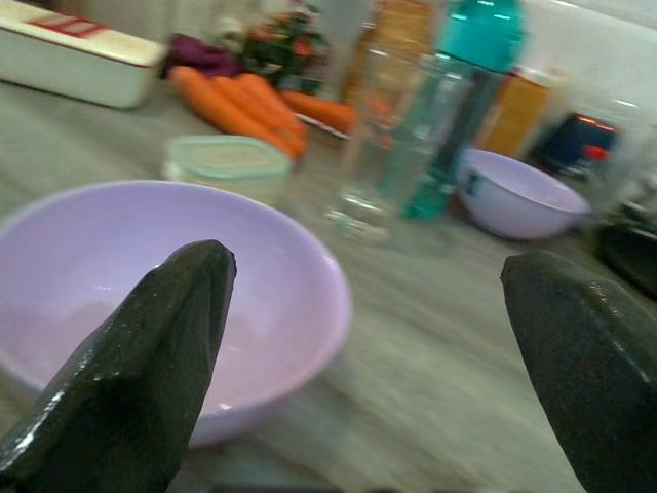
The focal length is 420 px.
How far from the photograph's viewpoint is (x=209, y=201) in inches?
8.40

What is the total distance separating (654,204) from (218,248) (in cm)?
54.6

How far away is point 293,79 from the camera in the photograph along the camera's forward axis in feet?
1.914

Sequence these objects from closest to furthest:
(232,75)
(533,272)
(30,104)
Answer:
1. (533,272)
2. (30,104)
3. (232,75)

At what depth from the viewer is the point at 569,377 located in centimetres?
7.4

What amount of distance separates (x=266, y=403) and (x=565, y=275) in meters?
0.096

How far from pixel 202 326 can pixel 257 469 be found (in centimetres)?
11.3

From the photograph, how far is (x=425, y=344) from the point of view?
0.256 metres

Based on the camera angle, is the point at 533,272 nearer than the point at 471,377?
Yes

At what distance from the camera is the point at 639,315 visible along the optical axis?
67 mm

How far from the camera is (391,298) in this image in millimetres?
288

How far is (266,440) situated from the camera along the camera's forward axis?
0.174 meters

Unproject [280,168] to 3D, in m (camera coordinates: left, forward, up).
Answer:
(0.035, 0.307, 0.052)

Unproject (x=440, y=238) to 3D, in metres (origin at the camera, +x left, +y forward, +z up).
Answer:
(-0.105, 0.388, 0.001)

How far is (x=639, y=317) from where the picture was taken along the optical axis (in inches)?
2.62

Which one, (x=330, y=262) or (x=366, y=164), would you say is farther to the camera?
(x=366, y=164)

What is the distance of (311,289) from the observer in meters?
0.198

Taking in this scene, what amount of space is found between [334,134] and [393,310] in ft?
1.106

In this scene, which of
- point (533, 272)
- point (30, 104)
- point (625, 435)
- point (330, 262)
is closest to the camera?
point (625, 435)

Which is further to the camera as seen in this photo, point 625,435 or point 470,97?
point 470,97

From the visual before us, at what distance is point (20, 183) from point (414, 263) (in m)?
0.283

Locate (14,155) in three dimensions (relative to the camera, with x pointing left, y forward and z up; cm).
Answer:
(22.3, 29.5, 6.0)

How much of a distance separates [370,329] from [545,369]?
0.175 metres
